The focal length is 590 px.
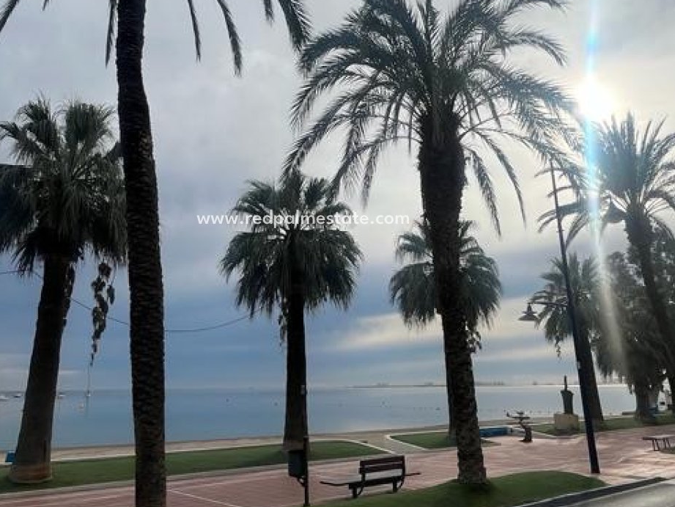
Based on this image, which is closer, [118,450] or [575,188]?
[575,188]

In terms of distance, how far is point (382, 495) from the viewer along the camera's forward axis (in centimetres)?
1463

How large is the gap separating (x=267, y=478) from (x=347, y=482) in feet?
14.1

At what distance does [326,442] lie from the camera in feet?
99.9

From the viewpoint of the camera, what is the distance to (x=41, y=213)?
18.7 meters

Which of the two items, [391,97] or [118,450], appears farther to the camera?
[118,450]

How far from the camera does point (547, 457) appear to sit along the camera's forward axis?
83.4 ft

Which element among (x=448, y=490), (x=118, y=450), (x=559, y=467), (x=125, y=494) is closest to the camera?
(x=448, y=490)

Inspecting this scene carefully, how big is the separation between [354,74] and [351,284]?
14.0 meters

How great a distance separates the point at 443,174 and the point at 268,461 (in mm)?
14516

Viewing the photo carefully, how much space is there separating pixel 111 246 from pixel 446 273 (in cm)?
1156

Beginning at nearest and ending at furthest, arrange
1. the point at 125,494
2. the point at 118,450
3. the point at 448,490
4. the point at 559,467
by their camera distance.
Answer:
the point at 448,490 < the point at 125,494 < the point at 559,467 < the point at 118,450

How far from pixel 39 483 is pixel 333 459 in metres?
12.0

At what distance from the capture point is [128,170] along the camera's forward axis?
10.1m

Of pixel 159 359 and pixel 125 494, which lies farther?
pixel 125 494

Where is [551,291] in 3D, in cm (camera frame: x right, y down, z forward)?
(1760, 298, 5064)

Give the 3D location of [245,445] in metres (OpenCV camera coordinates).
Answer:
(-4.80, 9.66, 30.39)

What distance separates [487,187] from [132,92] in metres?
12.4

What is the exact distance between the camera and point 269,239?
27758 millimetres

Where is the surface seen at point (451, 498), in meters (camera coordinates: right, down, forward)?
(2.48, 5.41, 13.69)

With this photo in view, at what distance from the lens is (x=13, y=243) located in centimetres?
1887

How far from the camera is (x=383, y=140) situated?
17520 mm

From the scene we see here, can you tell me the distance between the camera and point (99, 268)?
804 inches
